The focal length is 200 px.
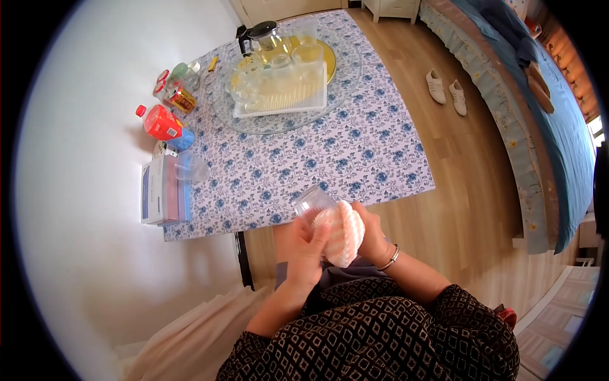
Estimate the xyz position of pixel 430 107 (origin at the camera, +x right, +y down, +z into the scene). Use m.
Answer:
(0.814, -0.579, 1.083)

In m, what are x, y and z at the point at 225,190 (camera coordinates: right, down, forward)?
(-0.231, -0.003, 0.475)

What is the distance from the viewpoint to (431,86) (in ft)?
3.42

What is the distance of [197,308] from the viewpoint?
0.36 meters

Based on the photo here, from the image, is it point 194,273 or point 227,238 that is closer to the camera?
point 194,273

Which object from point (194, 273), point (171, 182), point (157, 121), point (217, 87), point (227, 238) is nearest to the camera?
point (157, 121)

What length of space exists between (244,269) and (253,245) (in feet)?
0.49

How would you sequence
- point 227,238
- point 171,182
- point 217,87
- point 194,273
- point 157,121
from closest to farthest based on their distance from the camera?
point 157,121, point 171,182, point 217,87, point 194,273, point 227,238

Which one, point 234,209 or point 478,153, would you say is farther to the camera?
point 478,153

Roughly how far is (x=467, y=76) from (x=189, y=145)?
1899 millimetres

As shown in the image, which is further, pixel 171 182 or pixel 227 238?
pixel 227 238

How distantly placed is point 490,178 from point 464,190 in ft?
0.97

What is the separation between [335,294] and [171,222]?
0.53 meters

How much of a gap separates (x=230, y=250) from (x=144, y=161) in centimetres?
61.2

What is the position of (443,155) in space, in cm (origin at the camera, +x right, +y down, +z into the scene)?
(79.4, -21.6, 98.1)

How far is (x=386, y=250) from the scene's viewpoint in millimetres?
299

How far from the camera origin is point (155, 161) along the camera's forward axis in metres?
0.43

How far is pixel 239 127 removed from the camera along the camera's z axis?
19.62 inches

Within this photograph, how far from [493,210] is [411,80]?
3.647 ft

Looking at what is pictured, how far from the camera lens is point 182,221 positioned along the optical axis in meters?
0.49

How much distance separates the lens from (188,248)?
627 millimetres

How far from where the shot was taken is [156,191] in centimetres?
41.5

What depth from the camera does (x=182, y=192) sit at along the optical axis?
483mm
